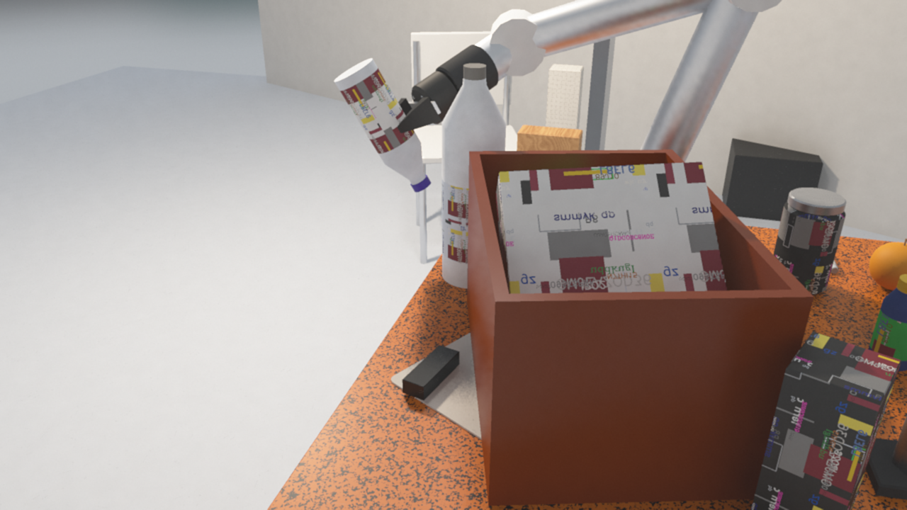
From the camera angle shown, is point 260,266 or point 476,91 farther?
point 260,266

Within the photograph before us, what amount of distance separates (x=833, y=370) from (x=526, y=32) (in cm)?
73.0

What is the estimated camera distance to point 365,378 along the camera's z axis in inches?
34.24

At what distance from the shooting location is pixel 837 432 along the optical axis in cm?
56.0

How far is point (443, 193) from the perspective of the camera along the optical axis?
1031 mm

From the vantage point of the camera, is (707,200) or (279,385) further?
(279,385)

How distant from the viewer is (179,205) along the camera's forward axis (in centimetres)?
355.0

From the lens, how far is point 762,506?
2.054 feet

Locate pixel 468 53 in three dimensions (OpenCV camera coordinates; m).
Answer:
(0.022, -0.309, 1.129)

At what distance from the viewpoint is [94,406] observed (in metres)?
2.169

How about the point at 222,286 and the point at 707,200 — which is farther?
the point at 222,286

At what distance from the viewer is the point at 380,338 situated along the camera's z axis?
2503mm

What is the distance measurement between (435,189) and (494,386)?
316.3 centimetres

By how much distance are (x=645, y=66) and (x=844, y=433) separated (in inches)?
134.71

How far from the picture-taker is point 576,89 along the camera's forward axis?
2843mm

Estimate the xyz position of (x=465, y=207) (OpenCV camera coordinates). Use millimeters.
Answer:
(17, -66, 1011)

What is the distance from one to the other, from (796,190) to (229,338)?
77.02 inches

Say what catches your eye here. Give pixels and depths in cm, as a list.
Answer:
- jar (810, 235): 100.7 cm
- bottle (383, 121): 107.5 cm
